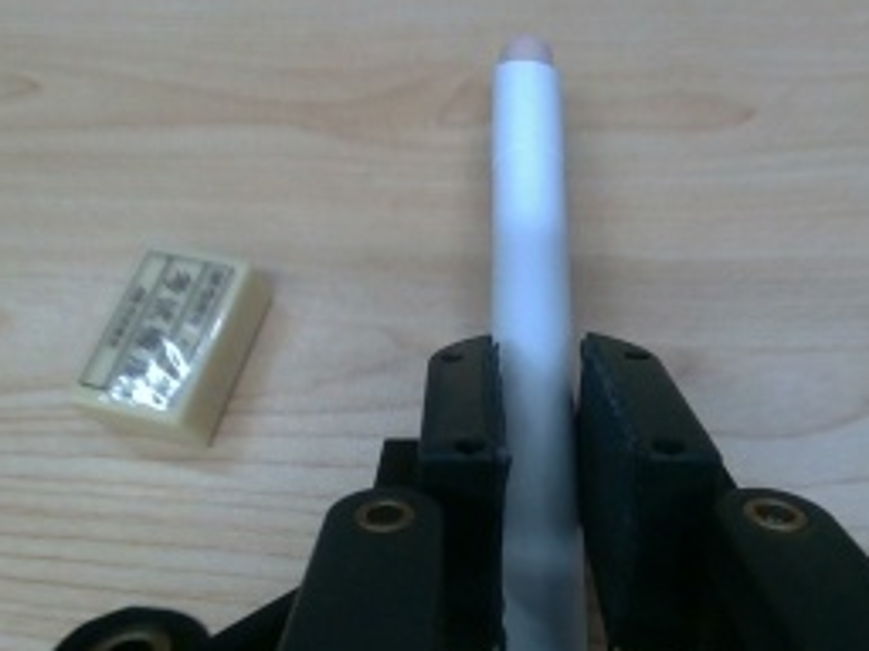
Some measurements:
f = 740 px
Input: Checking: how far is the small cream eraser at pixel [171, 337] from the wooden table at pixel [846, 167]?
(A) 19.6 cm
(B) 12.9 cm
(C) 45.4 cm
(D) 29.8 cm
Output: (B) 12.9 cm
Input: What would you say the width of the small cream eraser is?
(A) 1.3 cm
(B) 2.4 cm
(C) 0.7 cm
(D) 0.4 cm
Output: (B) 2.4 cm
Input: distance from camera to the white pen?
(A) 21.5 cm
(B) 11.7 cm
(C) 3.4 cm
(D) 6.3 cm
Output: (B) 11.7 cm
